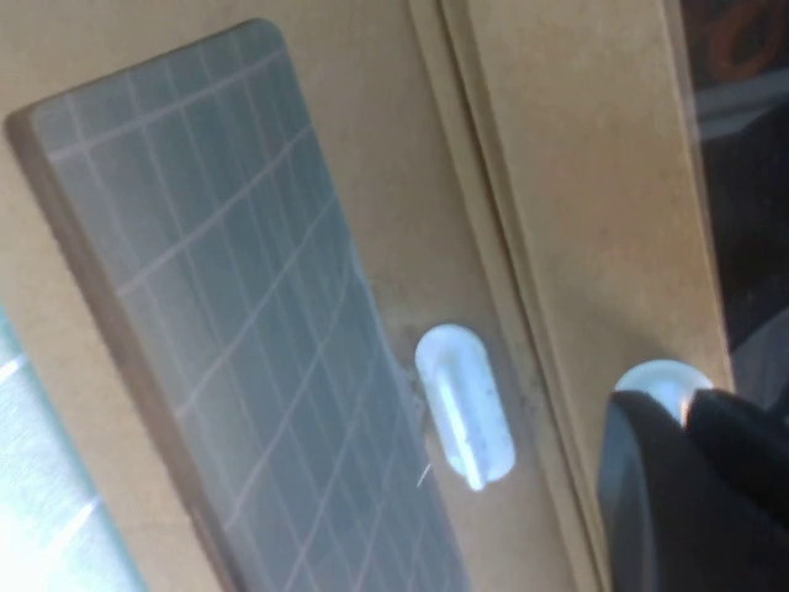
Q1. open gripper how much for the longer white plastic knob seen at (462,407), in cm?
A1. 1.6 cm.

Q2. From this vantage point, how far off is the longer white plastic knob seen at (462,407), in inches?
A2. 6.5 in.

